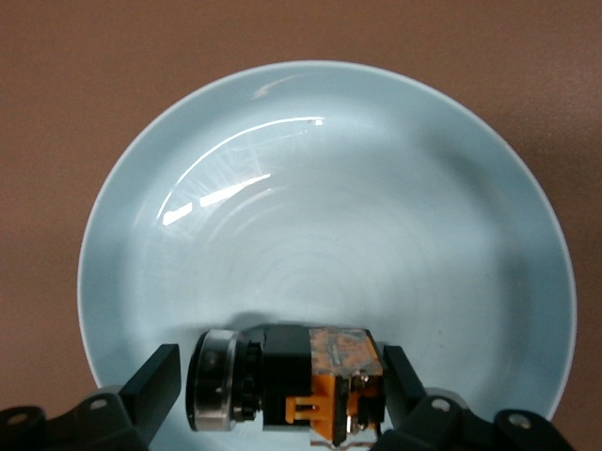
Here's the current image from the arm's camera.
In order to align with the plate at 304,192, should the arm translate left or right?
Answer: right
